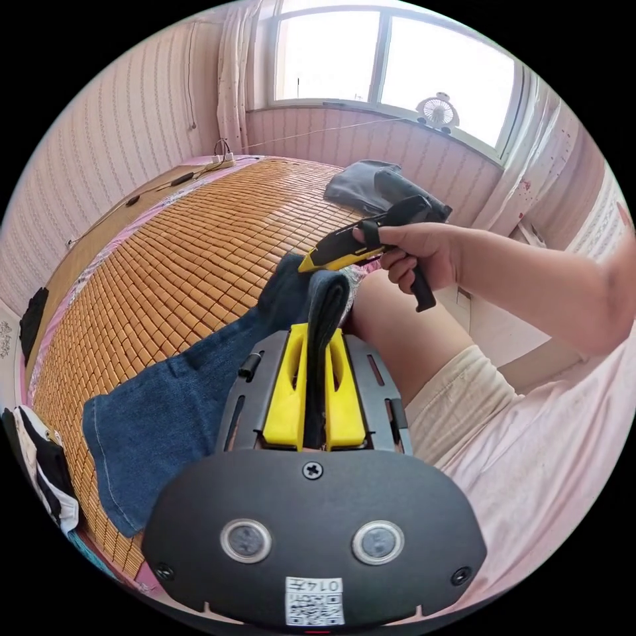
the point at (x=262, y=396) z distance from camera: 2.9 in
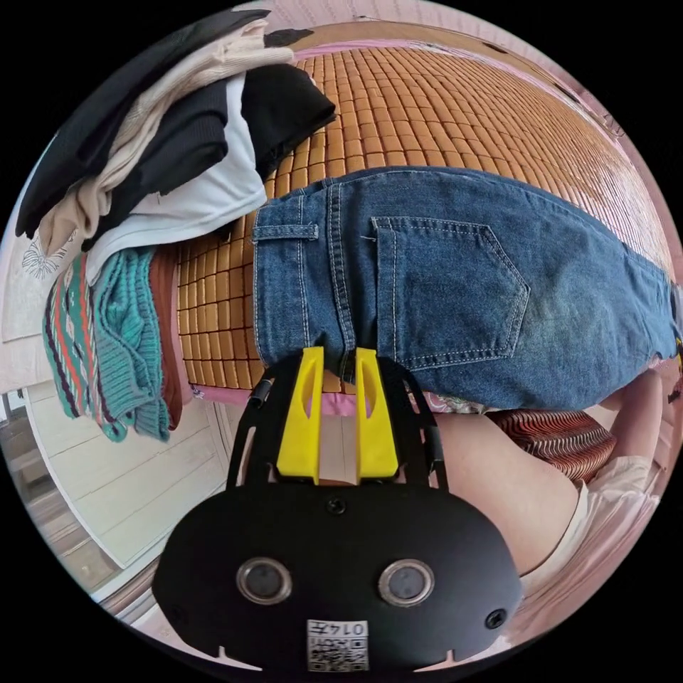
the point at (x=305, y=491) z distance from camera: 1.9 in
